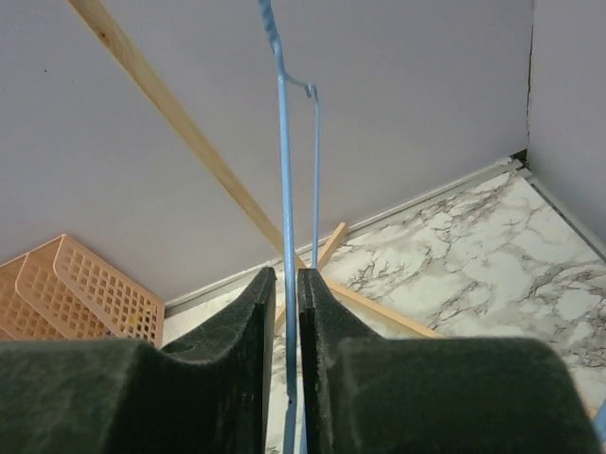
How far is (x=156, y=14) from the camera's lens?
45.0cm

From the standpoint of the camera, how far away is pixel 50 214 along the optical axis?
627mm

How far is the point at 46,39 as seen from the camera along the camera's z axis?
45.0 cm

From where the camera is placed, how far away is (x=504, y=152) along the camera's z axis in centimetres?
71.9

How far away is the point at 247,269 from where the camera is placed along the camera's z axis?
0.820m

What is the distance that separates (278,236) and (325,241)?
0.180 meters

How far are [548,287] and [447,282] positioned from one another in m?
0.144

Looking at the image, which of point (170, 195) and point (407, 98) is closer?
point (407, 98)

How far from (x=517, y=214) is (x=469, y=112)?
0.196 m

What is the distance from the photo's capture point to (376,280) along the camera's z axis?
673mm

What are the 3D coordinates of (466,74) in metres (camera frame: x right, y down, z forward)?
(0.257, -0.246, 0.587)

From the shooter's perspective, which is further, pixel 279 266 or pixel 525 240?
pixel 279 266

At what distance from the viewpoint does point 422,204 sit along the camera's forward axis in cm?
73.4

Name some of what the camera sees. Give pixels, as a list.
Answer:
- wire (283,151)

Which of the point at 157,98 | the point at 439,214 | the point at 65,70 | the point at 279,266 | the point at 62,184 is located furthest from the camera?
the point at 279,266

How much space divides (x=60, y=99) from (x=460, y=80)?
594mm

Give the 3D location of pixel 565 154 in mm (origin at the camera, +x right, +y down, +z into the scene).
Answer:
(430, -122, 607)

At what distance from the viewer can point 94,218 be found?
0.652m
